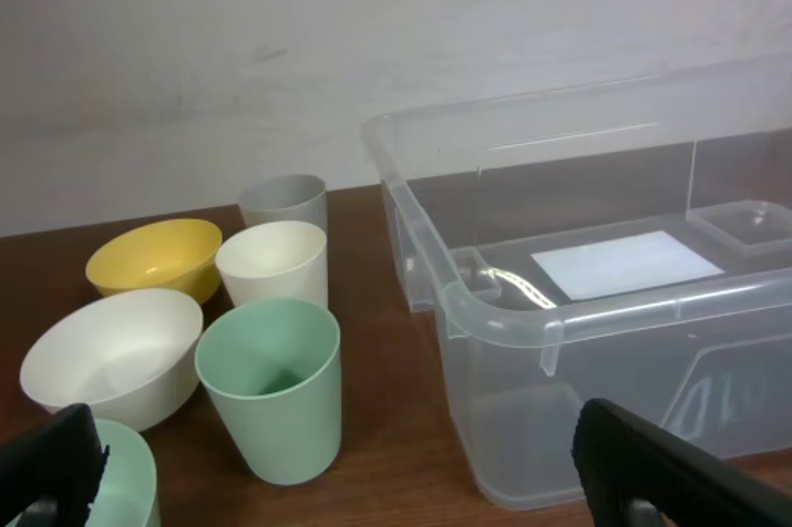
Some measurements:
Guess the length of the green cup seen at (268,363).
A. 31.1 cm
B. 9.8 cm
C. 21.2 cm
D. 14.4 cm
Answer: B. 9.8 cm
I need to know which of the container seen at (608,210) and the green cup seen at (268,363) is farther from the camera.
A. the container
B. the green cup
Answer: A. the container
What gripper opening do I need for the green cup seen at (268,363)?
A. 6.2 cm
B. 9.2 cm
Answer: A. 6.2 cm
Distance of the green cup seen at (268,363) relative to the container seen at (608,210)?
A. 50.4 cm
B. 34.1 cm
Answer: B. 34.1 cm
